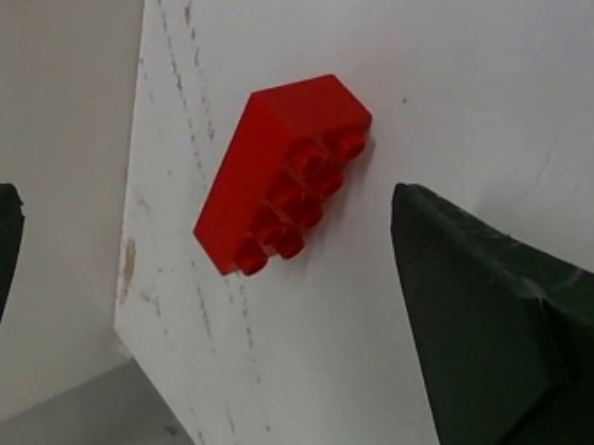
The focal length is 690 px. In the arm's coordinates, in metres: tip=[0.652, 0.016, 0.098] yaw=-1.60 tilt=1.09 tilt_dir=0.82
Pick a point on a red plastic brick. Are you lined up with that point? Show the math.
Red plastic brick: pixel (303, 131)
Where the gripper would land if lowered straight down: (413, 144)
Error right in the image ≈ -0.014 m
Error up in the image ≈ 0.005 m
Image right, in the arm's axes = (cos(yaw), sin(yaw)) = (cos(-1.60), sin(-1.60)) = (-0.029, -1.000)
Image up, in the arm's axes = (-sin(yaw), cos(yaw)) = (1.000, -0.029)
Move = error right × image right + error up × image up = -0.014 × (-0.029, -1.000) + 0.005 × (1.000, -0.029) = (0.005, 0.014) m
Target = tip + move = (0.652, 0.016) + (0.005, 0.014) = (0.657, 0.030) m
Length of the move = √(0.005² + 0.014²) = 0.015 m
Lined up (within 0.02 m)? 0.015 < 0.02, so yes
